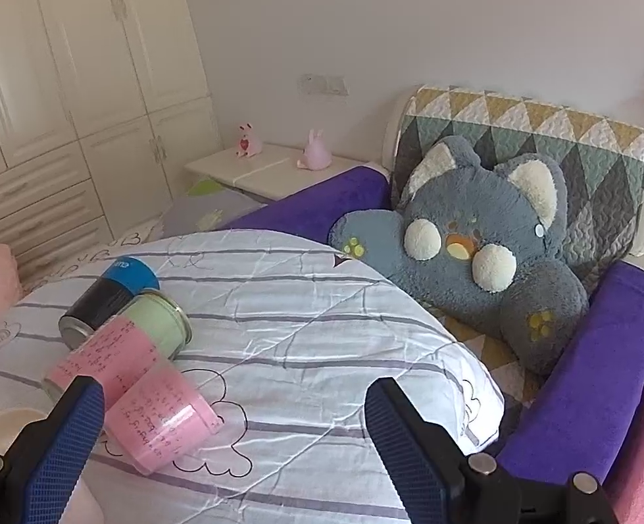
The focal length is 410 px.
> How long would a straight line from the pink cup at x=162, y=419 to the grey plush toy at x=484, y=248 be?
The distance is about 0.69 m.
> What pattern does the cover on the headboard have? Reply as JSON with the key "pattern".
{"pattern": "triangles"}
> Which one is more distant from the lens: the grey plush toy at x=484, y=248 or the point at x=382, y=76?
The point at x=382, y=76 is further away.
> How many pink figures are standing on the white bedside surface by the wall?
There are two pink figures.
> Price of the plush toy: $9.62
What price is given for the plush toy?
$9.62
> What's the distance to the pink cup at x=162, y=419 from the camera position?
Around 0.23 m.
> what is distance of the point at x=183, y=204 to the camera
The point at x=183, y=204 sits about 1.45 m away.
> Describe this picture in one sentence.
A gripper reaches over a bed in a bedroom, with several cylindrical containers on the bedding and a big plush toy resting against the headboard.
